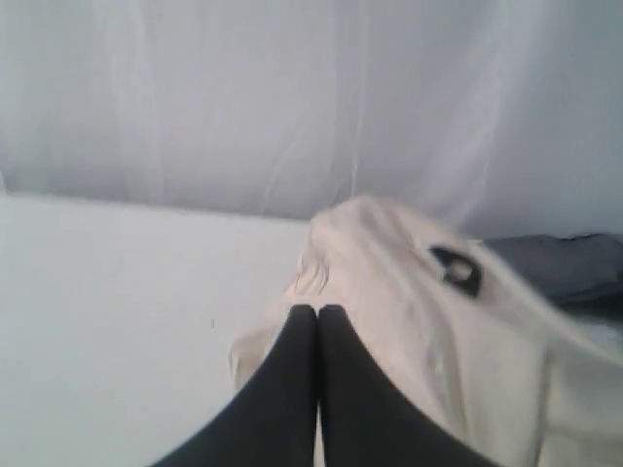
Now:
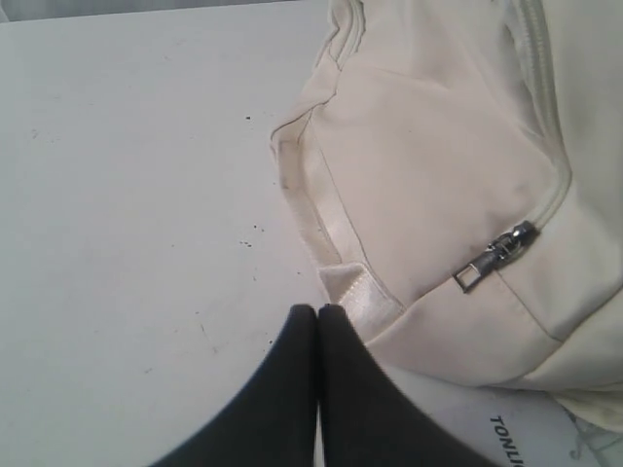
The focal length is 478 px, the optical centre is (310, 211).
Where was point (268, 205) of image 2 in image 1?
hidden
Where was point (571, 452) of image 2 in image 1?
out of view
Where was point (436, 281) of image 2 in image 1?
out of view
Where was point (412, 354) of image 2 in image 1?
out of view
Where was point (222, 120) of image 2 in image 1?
[192, 325]
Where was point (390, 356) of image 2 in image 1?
out of view
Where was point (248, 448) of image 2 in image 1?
on the gripper
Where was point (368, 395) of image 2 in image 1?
on the gripper
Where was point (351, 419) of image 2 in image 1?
on the gripper
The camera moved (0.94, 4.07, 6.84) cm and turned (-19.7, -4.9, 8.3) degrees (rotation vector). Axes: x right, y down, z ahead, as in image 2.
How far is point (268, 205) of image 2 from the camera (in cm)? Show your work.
Same point in image 1: hidden, so can't triangulate
Estimated depth ≈ 35.3 cm
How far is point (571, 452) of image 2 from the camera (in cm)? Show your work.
Same point in image 1: out of view, so can't triangulate
Estimated depth ≈ 21.9 cm
